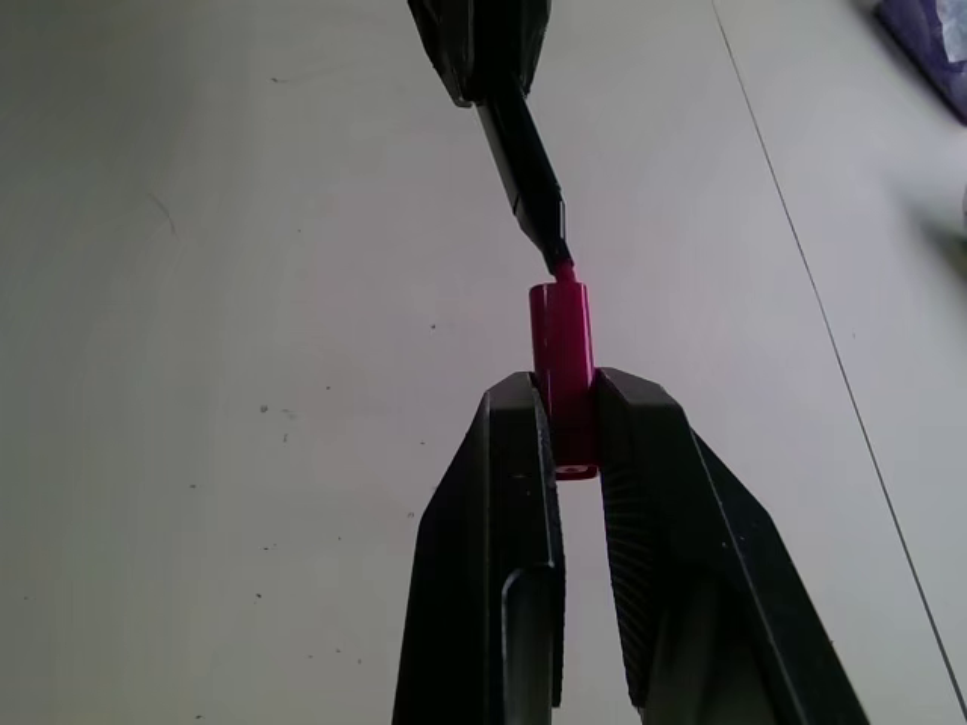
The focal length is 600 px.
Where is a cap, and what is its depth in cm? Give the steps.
Position in the image: (561, 340)
Edge pixels: (556, 275), (574, 478)
Size in the image = √((574 − 556)² + (478 − 275)²) = 204 px
Actual size ≈ 3.5 cm
Depth = focal length × actual size ÷ size in the image = 600 × 3.5 ÷ 204 = 10.3 cm
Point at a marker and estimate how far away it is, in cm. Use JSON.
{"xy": [520, 150], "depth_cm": 11.1}
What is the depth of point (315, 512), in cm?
15.8
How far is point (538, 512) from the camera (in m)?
0.06
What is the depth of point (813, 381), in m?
0.27
